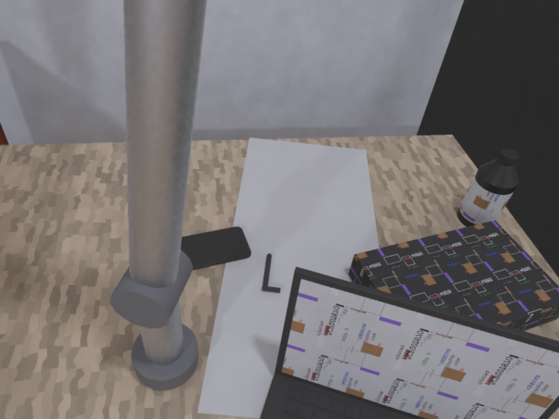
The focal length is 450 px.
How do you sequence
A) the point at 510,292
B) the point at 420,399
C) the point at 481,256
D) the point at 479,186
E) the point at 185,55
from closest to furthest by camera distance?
the point at 185,55
the point at 420,399
the point at 510,292
the point at 481,256
the point at 479,186

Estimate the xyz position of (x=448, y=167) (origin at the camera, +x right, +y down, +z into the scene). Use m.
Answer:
(0.368, -0.092, 0.987)

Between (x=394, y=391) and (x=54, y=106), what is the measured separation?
3.122 ft

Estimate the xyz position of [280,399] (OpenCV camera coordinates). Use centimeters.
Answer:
(0.1, 24.1, 57.3)

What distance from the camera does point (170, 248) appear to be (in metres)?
0.42

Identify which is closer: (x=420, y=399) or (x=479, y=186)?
(x=420, y=399)

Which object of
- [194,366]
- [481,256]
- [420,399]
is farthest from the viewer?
[481,256]

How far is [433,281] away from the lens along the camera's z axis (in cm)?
68.2

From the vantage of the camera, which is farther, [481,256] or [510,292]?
[481,256]

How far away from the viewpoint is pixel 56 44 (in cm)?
95.7

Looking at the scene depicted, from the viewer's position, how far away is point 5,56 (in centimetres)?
95.8

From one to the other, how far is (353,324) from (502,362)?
15.8 centimetres

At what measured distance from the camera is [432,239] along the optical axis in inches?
29.38

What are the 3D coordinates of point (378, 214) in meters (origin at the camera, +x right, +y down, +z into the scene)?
(0.188, 0.010, 0.858)

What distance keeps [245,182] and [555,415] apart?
0.61m

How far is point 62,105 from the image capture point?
1054mm

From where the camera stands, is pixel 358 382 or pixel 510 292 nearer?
pixel 358 382

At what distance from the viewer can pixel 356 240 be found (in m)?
0.80

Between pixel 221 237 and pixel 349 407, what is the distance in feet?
1.11

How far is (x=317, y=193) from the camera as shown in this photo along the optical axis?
2.906ft

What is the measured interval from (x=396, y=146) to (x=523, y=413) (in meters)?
0.64

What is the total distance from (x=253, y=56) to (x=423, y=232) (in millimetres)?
555

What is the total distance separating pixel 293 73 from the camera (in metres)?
1.09
